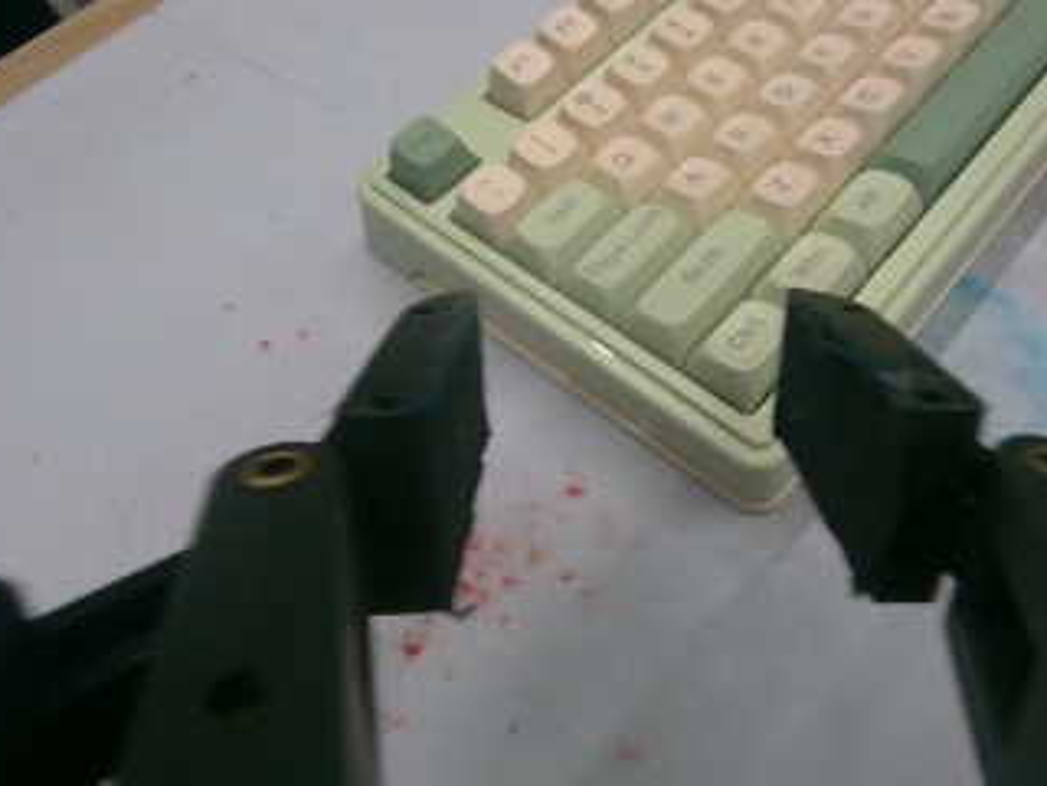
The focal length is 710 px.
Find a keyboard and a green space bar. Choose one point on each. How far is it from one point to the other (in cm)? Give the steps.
Keyboard: at (705, 155), depth ~ 18.2 cm
Green space bar: at (940, 139), depth ~ 17.0 cm
Gap in the image plane ~ 5.5 cm
Depth gap = 18.2 - 17.0 = 1.2 cm
Total distance = sqrt(gap in the image plane**2 + depth gap**2) = sqrt(5.5**2 + 1.2**2) = 5.6 cm
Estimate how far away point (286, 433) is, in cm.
19.3
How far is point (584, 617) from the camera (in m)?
0.153
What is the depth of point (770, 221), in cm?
16.8
